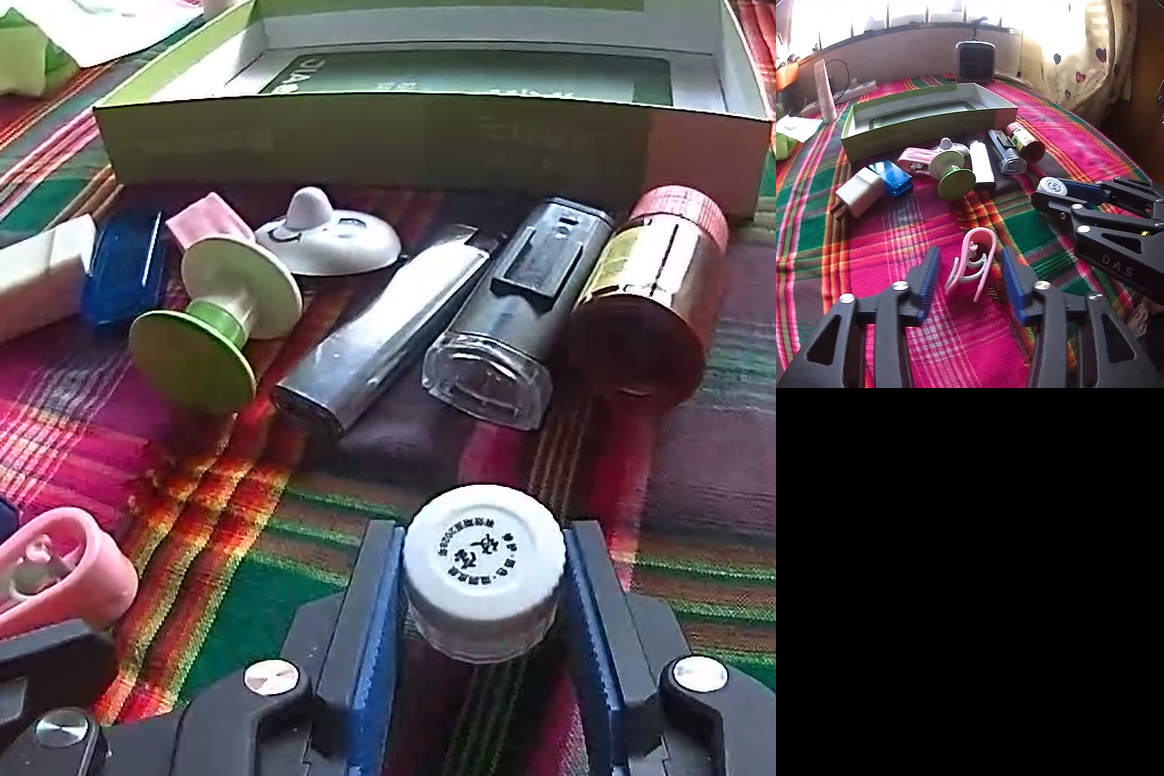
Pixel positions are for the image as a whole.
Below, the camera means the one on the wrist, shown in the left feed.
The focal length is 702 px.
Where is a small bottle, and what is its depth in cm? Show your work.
Pixel: (483, 570)
Endpoints: (463, 662), (499, 485)
Apparent span = √((499 − 463)² + (662 − 485)²) = 181 px
True span ≈ 3.0 cm
Distance = focal length × true span ÷ apparent span = 702 × 3.0 ÷ 181 = 11.6 cm
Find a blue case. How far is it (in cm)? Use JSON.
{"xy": [124, 268], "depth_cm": 18.7}
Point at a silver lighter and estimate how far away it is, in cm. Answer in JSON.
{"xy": [383, 331], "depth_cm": 16.7}
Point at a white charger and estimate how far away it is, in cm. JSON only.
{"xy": [36, 274], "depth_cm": 18.1}
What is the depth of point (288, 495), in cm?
14.6
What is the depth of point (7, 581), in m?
0.116
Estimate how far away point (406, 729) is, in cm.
10.9
